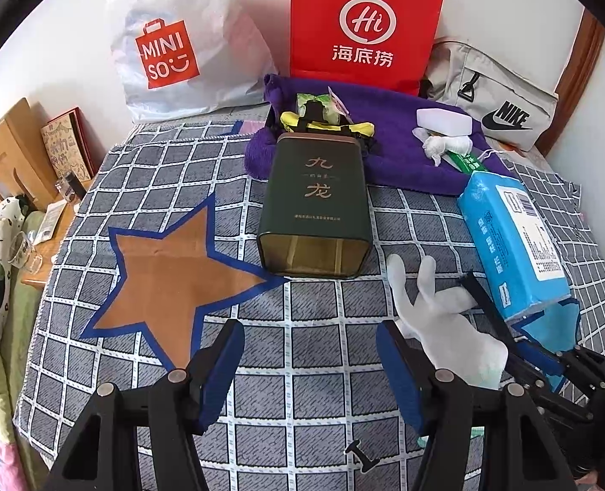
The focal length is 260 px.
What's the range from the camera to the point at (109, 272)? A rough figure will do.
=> Roughly 21 cm.
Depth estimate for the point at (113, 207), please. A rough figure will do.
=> Roughly 25 cm.
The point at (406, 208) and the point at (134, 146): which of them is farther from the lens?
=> The point at (134, 146).
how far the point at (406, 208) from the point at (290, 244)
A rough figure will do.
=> Roughly 15 cm.
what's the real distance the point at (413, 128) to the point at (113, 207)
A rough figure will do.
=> Roughly 43 cm.
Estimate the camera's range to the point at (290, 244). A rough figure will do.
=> Roughly 18 cm.
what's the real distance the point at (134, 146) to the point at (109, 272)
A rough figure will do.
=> Roughly 21 cm.
